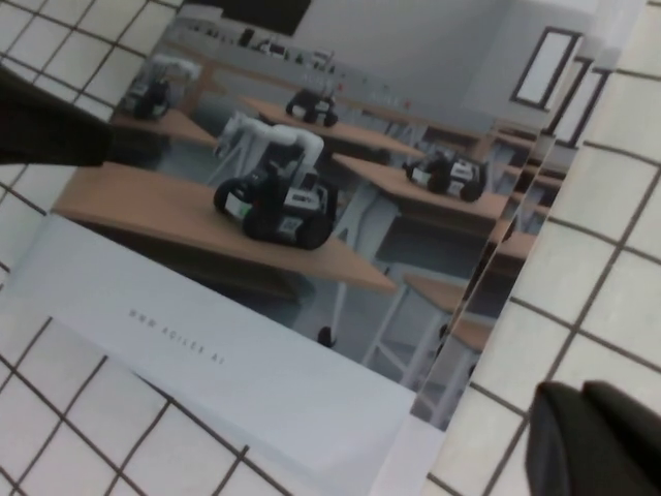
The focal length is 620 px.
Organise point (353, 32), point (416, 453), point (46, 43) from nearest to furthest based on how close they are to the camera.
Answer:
1. point (416, 453)
2. point (353, 32)
3. point (46, 43)

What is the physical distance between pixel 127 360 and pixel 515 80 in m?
0.231

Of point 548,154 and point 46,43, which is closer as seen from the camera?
point 548,154

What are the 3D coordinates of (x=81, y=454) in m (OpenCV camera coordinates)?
(-0.124, 0.097, 0.317)

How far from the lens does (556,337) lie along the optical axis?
10.29 inches

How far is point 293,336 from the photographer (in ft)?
0.937

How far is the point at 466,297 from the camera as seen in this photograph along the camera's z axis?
27.2cm

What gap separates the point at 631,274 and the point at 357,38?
0.595 ft

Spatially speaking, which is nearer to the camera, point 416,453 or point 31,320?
point 416,453

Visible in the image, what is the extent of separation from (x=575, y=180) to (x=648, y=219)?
0.035 metres

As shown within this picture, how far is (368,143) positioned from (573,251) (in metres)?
0.107

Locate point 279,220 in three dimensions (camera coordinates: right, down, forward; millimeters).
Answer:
(-24, -20, 304)

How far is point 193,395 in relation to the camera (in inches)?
11.66

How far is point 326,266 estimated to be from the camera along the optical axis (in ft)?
0.950

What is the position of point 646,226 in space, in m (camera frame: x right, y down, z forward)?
(0.134, -0.015, 0.266)

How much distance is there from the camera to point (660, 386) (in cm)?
24.2

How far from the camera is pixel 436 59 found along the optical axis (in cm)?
31.9

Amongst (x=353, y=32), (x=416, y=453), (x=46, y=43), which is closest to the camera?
(x=416, y=453)

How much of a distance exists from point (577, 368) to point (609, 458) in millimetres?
177

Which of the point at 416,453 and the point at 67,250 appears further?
the point at 67,250

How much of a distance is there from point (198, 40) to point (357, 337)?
20.3 cm

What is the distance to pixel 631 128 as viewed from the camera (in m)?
0.285

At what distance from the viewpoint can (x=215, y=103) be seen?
0.342 meters
